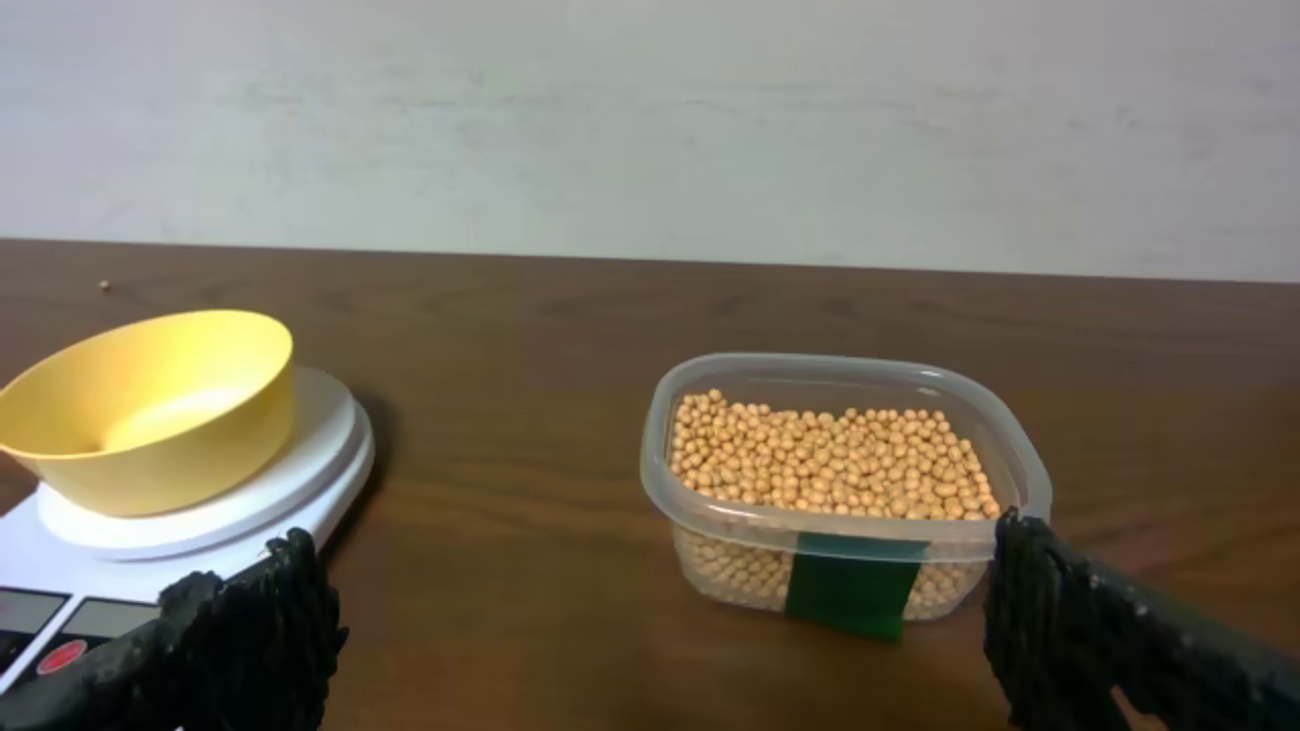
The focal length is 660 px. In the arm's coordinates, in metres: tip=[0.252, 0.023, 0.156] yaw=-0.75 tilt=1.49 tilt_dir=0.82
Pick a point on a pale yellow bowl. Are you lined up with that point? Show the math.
Pale yellow bowl: pixel (147, 417)
Where the gripper would land if lowered vertically: below the image
Error right in the image: about -0.259 m
Error up in the image: about 0.212 m
Image right, in the arm's axes = (cos(yaw), sin(yaw)) = (cos(-0.75), sin(-0.75)) = (0.732, -0.682)
Image up, in the arm's axes = (-sin(yaw), cos(yaw)) = (0.682, 0.732)
Move = error right * image right + error up * image up = -0.259 * (0.732, -0.682) + 0.212 * (0.682, 0.732) = (-0.045, 0.332) m
Goal = tip + move = (0.252, 0.023) + (-0.045, 0.332) = (0.207, 0.355) m
Distance to move = sqrt((-0.045)^2 + 0.332^2) = 0.335 m
Lined up (within 0.02 m)? 0.335 >= 0.02, so no
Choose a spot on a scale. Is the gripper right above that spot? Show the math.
Scale: pixel (88, 561)
Where the gripper would land if lowered vertically: below the image
Error right in the image: about -0.246 m
Error up in the image: about 0.139 m
Image right, in the arm's axes = (cos(yaw), sin(yaw)) = (cos(-0.75), sin(-0.75)) = (0.732, -0.682)
Image up, in the arm's axes = (-sin(yaw), cos(yaw)) = (0.682, 0.732)
Move = error right * image right + error up * image up = -0.246 * (0.732, -0.682) + 0.139 * (0.682, 0.732) = (-0.085, 0.270) m
Goal = tip + move = (0.252, 0.023) + (-0.085, 0.270) = (0.167, 0.293) m
Distance to move = sqrt((-0.085)^2 + 0.270^2) = 0.283 m
Lined up (within 0.02 m)? 0.283 >= 0.02, so no
